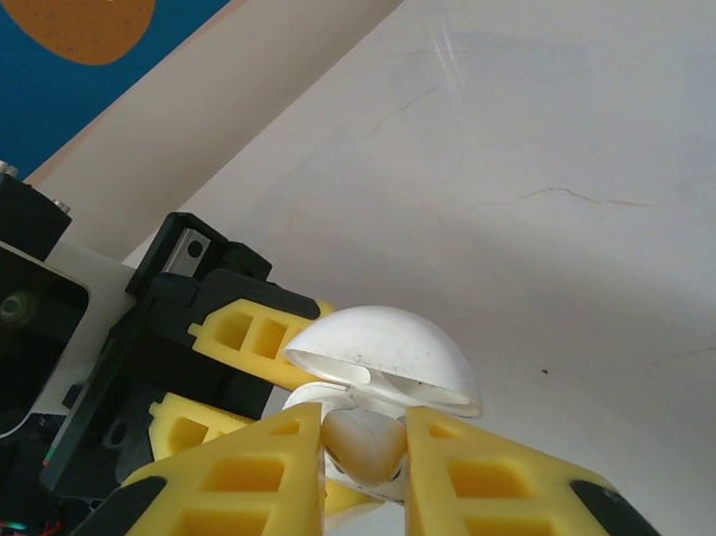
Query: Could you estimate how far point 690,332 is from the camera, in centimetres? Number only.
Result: 25.9
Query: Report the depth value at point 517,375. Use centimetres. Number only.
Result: 28.9
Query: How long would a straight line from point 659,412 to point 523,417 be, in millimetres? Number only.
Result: 70
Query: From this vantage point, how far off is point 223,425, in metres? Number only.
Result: 0.124
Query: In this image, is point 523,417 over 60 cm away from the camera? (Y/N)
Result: N
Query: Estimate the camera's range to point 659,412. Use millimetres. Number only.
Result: 243
